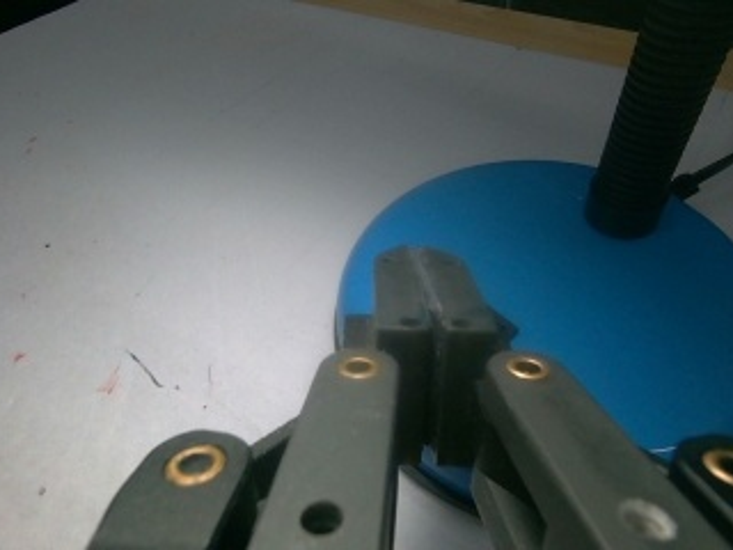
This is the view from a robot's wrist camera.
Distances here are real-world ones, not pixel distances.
line length the point at (658, 159) to the point at (205, 124) ... 9.5 in
the point at (205, 124) depth (from camera) ... 11.6 in
the point at (298, 521) or the point at (495, 122) farther away ... the point at (495, 122)
distance from the point at (177, 503) to the point at (90, 365) ... 6.2 in
true distance the point at (298, 521) to the point at (101, 358) ... 6.6 in
